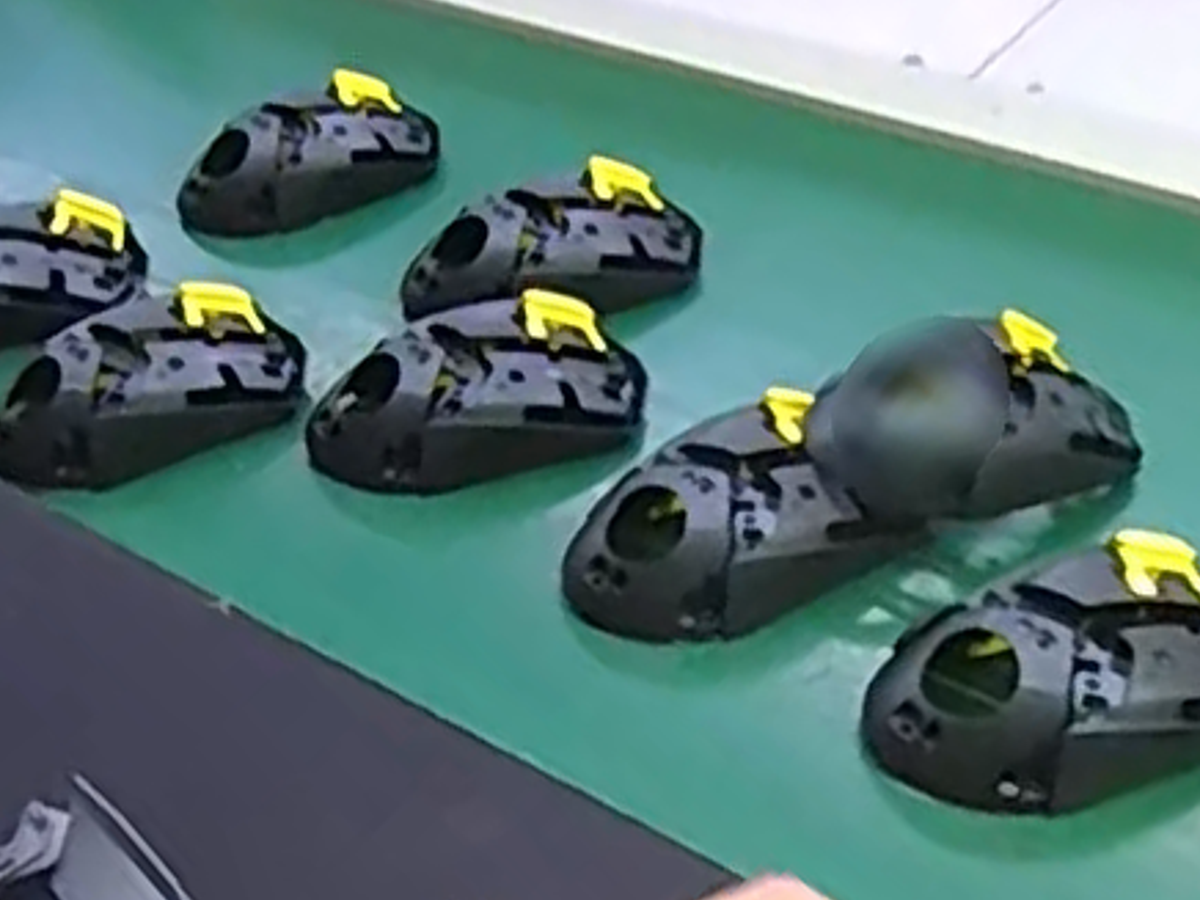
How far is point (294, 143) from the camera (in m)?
0.68
